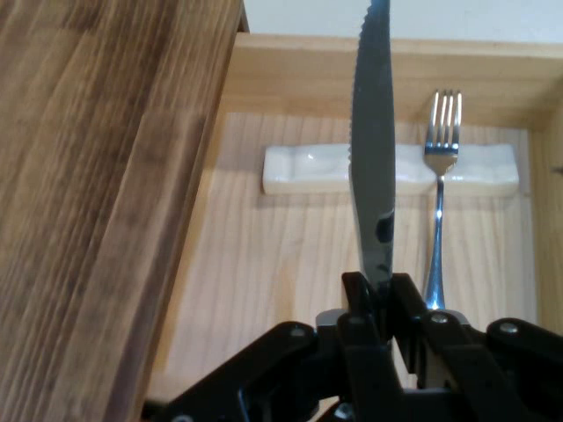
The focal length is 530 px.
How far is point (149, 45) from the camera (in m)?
0.428
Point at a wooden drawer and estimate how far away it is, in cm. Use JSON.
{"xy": [265, 259], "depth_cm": 45.0}
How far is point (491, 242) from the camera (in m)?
0.435
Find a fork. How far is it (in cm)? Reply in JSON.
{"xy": [441, 149], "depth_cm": 44.4}
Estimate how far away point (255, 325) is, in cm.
42.5
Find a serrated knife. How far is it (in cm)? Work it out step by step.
Position in the image: (372, 142)
Endpoints: (351, 145), (394, 145)
Size in the image = 394 - 351 = 43 px
True size: about 1.2 cm
Distance = focal length * true size / size in the image = 530 * 1.2 / 43 = 14.8 cm
